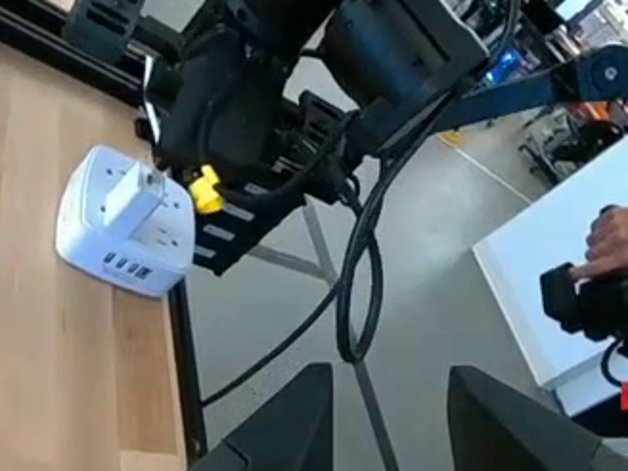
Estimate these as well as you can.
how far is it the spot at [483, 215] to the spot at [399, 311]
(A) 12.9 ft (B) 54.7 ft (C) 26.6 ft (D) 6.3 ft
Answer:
(D)
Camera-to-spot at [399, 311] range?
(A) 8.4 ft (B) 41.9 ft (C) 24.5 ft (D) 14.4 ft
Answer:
(A)
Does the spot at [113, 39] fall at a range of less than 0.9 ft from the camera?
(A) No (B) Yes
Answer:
(A)
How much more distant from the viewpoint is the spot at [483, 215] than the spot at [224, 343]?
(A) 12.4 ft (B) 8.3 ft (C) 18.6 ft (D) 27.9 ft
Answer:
(B)
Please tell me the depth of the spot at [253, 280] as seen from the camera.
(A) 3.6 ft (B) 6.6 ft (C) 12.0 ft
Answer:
(B)
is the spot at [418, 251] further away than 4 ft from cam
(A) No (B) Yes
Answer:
(B)
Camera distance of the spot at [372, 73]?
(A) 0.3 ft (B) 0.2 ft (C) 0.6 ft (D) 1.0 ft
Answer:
(D)
